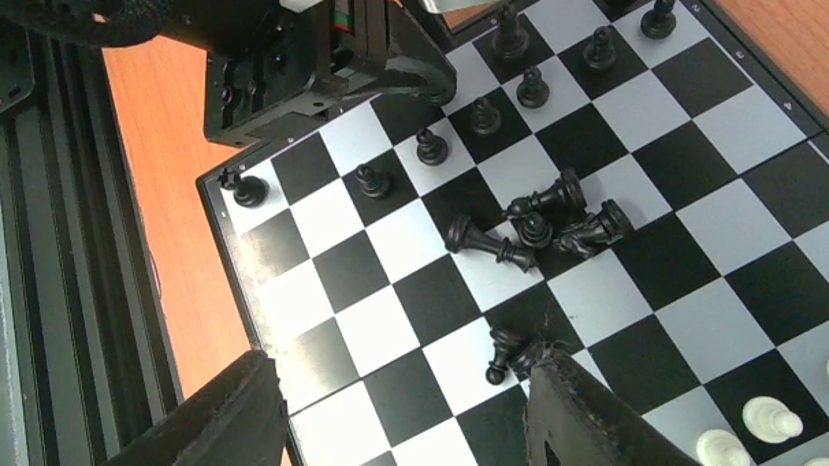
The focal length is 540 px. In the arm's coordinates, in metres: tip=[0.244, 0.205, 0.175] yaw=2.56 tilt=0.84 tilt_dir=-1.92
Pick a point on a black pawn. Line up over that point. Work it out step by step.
Black pawn: at (660, 22)
Where the gripper would land: (487, 386)
Offset right in the picture ≈ 0.089 m
Offset up in the picture ≈ 0.163 m
Picture right, in the arm's axes = (cos(yaw), sin(yaw)) = (cos(2.56), sin(2.56)) = (-0.836, 0.549)
Picture up, in the arm's axes = (-sin(yaw), cos(yaw)) = (-0.549, -0.836)
Move = offset right × picture right + offset up × picture up = 0.089 × (-0.836, 0.549) + 0.163 × (-0.549, -0.836) = (-0.164, -0.087) m
Target = tip + move = (0.244, 0.205) + (-0.164, -0.087) = (0.080, 0.118) m
Length of the move = √((-0.164)² + (-0.087)²) = 0.186 m
Lined up before the move (within 0.02 m)? 0.186 ≥ 0.02, so no
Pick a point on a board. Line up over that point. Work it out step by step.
Board: at (702, 313)
Where the gripper would land: (487, 386)
Offset right in the picture ≈ 0.089 m
Offset up in the picture ≈ 0.029 m
Picture right, in the arm's axes = (cos(yaw), sin(yaw)) = (cos(2.56), sin(2.56)) = (-0.836, 0.549)
Picture up, in the arm's axes = (-sin(yaw), cos(yaw)) = (-0.549, -0.836)
Move = offset right × picture right + offset up × picture up = 0.089 × (-0.836, 0.549) + 0.029 × (-0.549, -0.836) = (-0.090, 0.025) m
Target = tip + move = (0.244, 0.205) + (-0.090, 0.025) = (0.154, 0.230) m
Length of the move = √((-0.090)² + 0.025²) = 0.093 m
Lined up before the move (within 0.02 m)? 0.093 ≥ 0.02, so no
